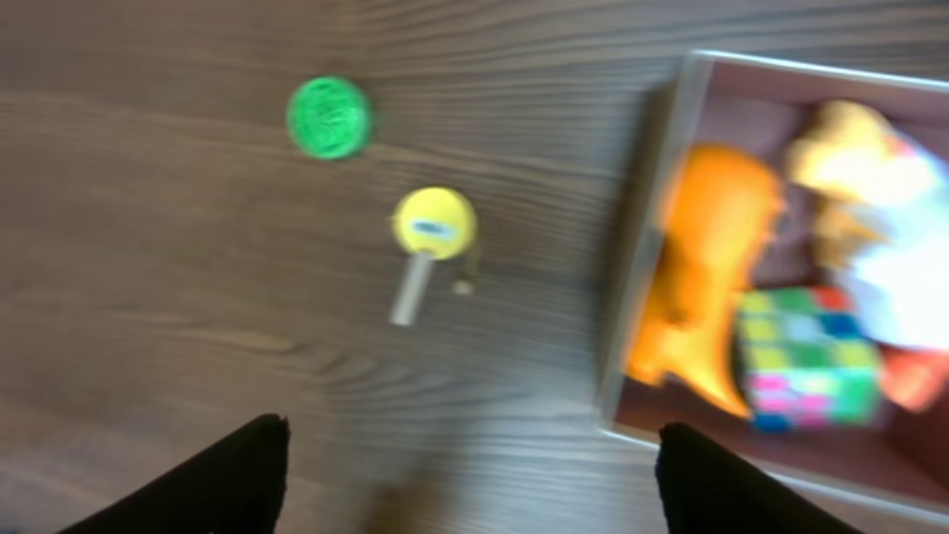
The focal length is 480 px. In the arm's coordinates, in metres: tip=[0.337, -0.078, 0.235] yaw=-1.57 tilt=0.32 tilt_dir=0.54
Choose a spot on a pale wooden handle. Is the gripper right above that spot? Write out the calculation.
Pale wooden handle: at (420, 260)
Spot straight below the gripper: (534, 254)
Offset right in the image ~ -0.077 m
Offset up in the image ~ -0.004 m
Image right, in the arm's axes = (cos(yaw), sin(yaw)) = (cos(-1.57), sin(-1.57)) = (0.001, -1.000)
Image up, in the arm's axes = (-sin(yaw), cos(yaw)) = (1.000, 0.001)
Move = offset right * image right + offset up * image up = -0.077 * (0.001, -1.000) + (-0.004) * (1.000, 0.001) = (-0.004, 0.077) m
Goal = tip + move = (0.337, -0.078) + (-0.004, 0.077) = (0.333, -0.001) m
Distance to move = sqrt((-0.004)**2 + 0.077**2) = 0.077 m
Lined up (within 0.02 m)? 0.077 >= 0.02, so no
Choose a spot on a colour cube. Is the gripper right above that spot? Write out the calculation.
Colour cube: at (808, 355)
Spot straight below the gripper: (534, 254)
Offset right in the image ~ 0.148 m
Offset up in the image ~ -0.039 m
Image right, in the arm's axes = (cos(yaw), sin(yaw)) = (cos(-1.57), sin(-1.57)) = (0.001, -1.000)
Image up, in the arm's axes = (-sin(yaw), cos(yaw)) = (1.000, 0.001)
Move = offset right * image right + offset up * image up = 0.148 * (0.001, -1.000) + (-0.039) * (1.000, 0.001) = (-0.039, -0.148) m
Goal = tip + move = (0.337, -0.078) + (-0.039, -0.148) = (0.298, -0.226) m
Distance to move = sqrt((-0.039)**2 + (-0.148)**2) = 0.153 m
Lined up (within 0.02 m)? 0.153 >= 0.02, so no
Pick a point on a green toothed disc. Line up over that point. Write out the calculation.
Green toothed disc: at (328, 110)
Spot straight below the gripper: (534, 254)
Offset right in the image ~ -0.136 m
Offset up in the image ~ 0.094 m
Image right, in the arm's axes = (cos(yaw), sin(yaw)) = (cos(-1.57), sin(-1.57)) = (0.001, -1.000)
Image up, in the arm's axes = (-sin(yaw), cos(yaw)) = (1.000, 0.001)
Move = offset right * image right + offset up * image up = -0.136 * (0.001, -1.000) + 0.094 * (1.000, 0.001) = (0.094, 0.136) m
Goal = tip + move = (0.337, -0.078) + (0.094, 0.136) = (0.431, 0.058) m
Distance to move = sqrt(0.094**2 + 0.136**2) = 0.165 m
Lined up to begin with (within 0.02 m)? 0.165 >= 0.02, so no
